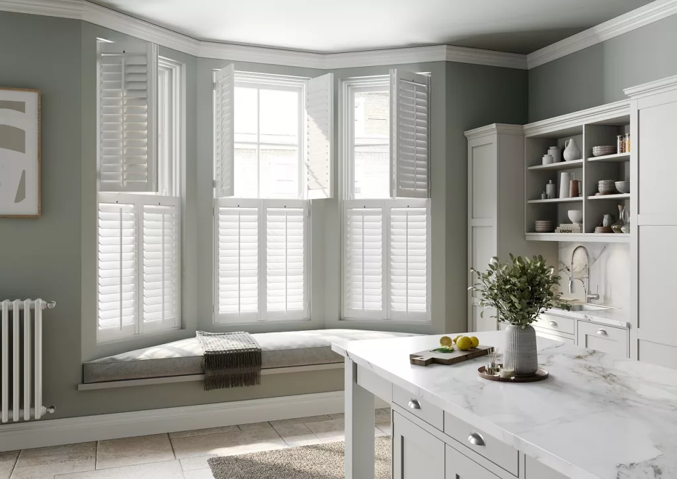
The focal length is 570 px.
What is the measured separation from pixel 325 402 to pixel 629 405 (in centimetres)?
292

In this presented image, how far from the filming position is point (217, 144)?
451cm

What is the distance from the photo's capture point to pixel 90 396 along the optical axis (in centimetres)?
378

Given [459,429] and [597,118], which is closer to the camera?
[459,429]

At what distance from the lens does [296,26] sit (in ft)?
13.7

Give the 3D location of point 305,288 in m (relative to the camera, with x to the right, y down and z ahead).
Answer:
(-0.28, 0.41, 4.79)

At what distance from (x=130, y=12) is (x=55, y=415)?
273 centimetres

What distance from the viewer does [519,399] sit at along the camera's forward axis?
5.85ft

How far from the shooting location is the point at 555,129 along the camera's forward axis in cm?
410

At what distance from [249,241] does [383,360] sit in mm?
2495

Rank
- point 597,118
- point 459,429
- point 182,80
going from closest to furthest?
point 459,429, point 597,118, point 182,80

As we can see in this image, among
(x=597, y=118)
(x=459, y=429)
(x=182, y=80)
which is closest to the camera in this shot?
(x=459, y=429)

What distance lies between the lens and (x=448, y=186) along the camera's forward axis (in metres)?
4.69

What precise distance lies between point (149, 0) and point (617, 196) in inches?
128

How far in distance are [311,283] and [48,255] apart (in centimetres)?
200

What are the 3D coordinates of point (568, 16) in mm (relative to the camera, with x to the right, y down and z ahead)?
(1588, -1538, 3939)

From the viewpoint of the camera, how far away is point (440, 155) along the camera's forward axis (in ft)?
15.4

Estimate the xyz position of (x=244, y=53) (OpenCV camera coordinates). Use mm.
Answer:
(-762, -1510, 4641)

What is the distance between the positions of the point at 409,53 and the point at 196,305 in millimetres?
2691

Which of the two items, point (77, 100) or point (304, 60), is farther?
point (304, 60)

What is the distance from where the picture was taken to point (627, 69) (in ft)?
12.9

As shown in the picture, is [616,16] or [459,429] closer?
[459,429]

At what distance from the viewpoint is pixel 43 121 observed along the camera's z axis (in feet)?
12.0
